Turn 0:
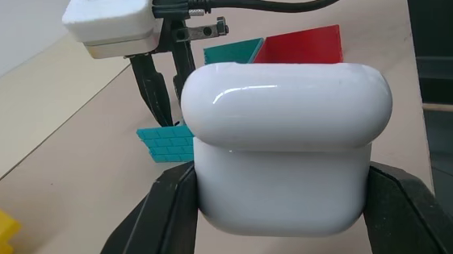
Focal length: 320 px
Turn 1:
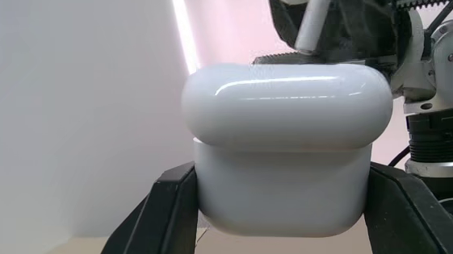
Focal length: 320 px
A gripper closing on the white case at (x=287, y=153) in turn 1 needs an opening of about 47 millimeters.
